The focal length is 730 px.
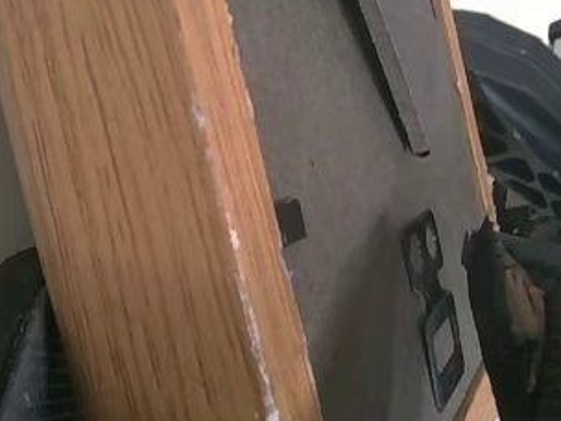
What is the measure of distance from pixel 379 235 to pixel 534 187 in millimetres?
95

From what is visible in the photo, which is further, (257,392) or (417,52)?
(417,52)

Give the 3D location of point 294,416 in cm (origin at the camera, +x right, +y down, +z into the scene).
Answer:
(0.1, 2.0, 7.2)

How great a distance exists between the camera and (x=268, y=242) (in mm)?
75

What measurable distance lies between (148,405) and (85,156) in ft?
0.083

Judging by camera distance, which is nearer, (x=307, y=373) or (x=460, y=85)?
(x=307, y=373)

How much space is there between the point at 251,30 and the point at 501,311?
0.045m

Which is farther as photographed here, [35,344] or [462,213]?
[462,213]

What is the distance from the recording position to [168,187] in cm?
6.8

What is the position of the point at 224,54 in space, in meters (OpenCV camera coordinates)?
(-0.006, -0.016, 0.074)

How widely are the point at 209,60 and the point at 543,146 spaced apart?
0.460 feet

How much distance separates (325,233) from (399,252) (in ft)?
0.100

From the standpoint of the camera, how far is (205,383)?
0.069 meters

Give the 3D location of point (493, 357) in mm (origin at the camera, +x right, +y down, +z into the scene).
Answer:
(26, 18, 91)

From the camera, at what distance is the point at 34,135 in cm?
7.2

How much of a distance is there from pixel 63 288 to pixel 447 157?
0.337ft

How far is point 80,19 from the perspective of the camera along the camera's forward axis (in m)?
0.070

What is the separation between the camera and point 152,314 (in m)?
0.070

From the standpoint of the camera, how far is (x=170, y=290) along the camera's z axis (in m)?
0.069

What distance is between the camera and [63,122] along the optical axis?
71mm

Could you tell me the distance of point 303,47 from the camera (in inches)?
3.96
